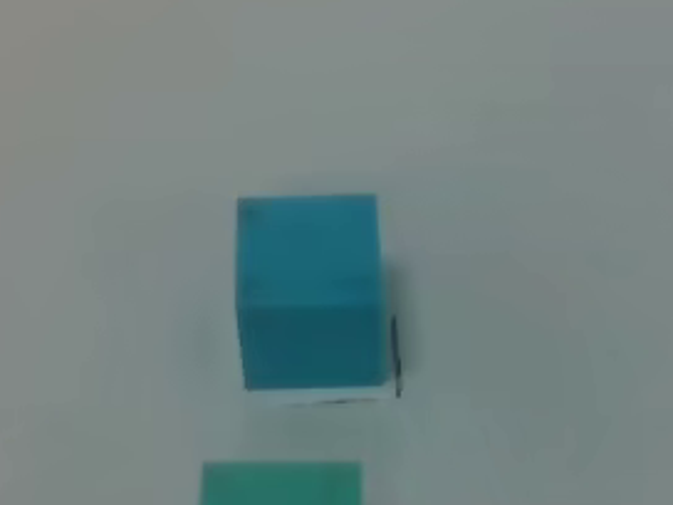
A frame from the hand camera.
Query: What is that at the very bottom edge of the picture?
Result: A green block-like object, partly cut off
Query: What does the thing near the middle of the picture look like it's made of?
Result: It looks like smooth, solid-coloured plastic, though the blur makes it hard to be certain.
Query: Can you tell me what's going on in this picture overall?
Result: A blue cube sits on a plain, pale grey surface, with a few short dark marks beside its lower right corner. Part of a green object shows at the bottom edge. The picture is rather blurry and dim.
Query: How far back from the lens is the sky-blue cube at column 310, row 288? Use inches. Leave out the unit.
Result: 16.2
